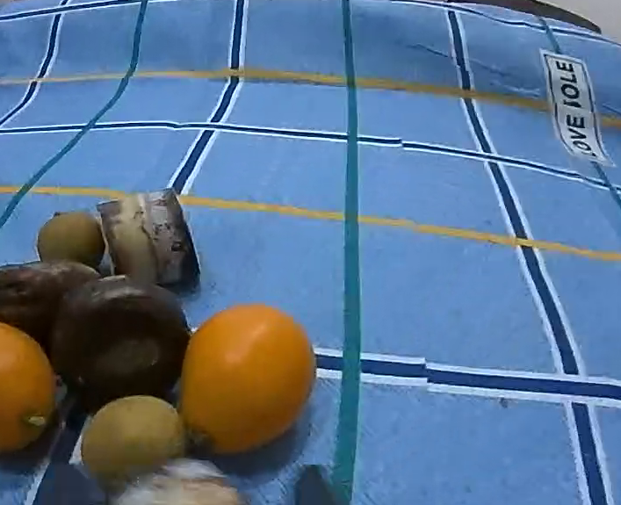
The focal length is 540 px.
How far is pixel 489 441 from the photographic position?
0.141 meters

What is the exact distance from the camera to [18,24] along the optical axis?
1.261 ft

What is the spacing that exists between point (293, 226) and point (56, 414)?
118mm

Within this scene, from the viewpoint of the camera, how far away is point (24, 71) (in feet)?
1.221

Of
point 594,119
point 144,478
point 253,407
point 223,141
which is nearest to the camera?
point 144,478

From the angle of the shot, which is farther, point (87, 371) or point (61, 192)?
point (61, 192)

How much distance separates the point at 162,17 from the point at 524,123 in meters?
0.264

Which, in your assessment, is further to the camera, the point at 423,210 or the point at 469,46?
the point at 469,46

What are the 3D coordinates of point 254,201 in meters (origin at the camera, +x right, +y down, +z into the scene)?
(-0.024, -0.022, 0.231)

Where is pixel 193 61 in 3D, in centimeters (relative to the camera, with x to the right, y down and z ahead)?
(-7.6, -13.7, 36.1)

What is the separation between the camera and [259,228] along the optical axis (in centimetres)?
21.5

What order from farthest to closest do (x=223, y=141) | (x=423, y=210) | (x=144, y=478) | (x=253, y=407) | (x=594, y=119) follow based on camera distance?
(x=594, y=119), (x=223, y=141), (x=423, y=210), (x=253, y=407), (x=144, y=478)

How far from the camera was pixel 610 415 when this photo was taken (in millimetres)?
147

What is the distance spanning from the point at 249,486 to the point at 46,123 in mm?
275

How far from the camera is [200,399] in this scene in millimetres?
123

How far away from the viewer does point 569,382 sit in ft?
0.518

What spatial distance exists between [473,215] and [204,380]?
0.503 ft

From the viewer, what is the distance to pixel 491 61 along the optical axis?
0.338m

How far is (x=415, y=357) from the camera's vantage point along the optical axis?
0.165 metres

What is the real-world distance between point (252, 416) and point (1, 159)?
234 millimetres

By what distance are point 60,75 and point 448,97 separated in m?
0.278

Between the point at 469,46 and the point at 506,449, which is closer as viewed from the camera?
the point at 506,449

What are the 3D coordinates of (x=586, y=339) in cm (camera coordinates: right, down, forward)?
(10.0, 2.6, 17.3)
